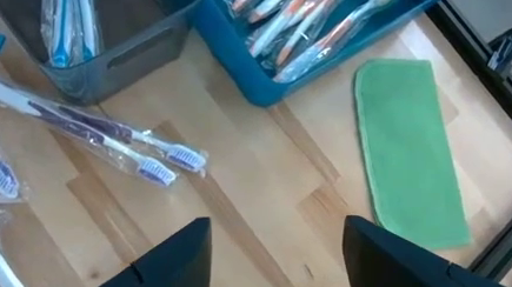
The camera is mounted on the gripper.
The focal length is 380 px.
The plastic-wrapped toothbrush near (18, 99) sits 10.6 inches from the gripper's fingertips.
